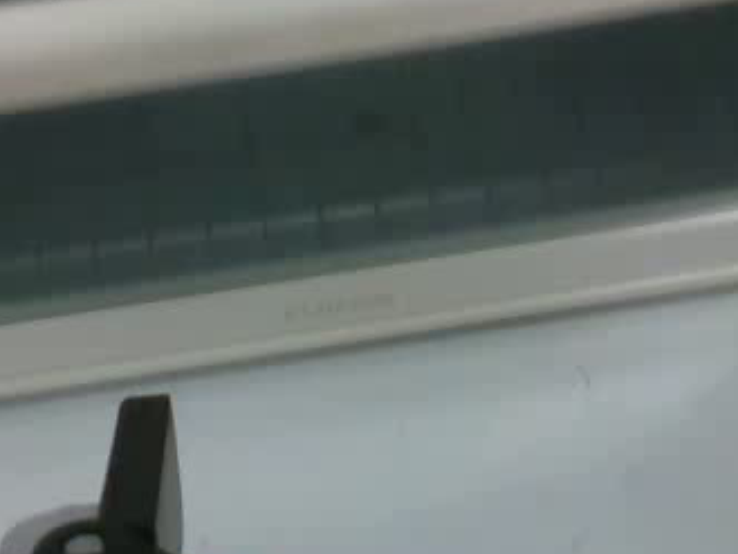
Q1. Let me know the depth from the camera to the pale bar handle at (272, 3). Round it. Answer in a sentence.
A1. The pale bar handle at (272, 3) appears at a camera distance of 29 cm.

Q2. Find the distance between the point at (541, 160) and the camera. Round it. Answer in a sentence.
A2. The z-distance from the camera to the point at (541, 160) is 53 cm.

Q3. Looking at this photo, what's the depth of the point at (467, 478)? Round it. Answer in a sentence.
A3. Relative to the camera, the point at (467, 478) sits at a depth of 54 cm.

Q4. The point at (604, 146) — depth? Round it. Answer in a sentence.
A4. The distance between the camera and the point at (604, 146) comes out to 52 cm.

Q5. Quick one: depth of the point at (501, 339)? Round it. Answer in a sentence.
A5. The point at (501, 339) is at a depth of 58 cm.

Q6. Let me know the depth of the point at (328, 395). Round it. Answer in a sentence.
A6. Looking through the camera, the point at (328, 395) is about 56 cm away.

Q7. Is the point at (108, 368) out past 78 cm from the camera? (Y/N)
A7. N

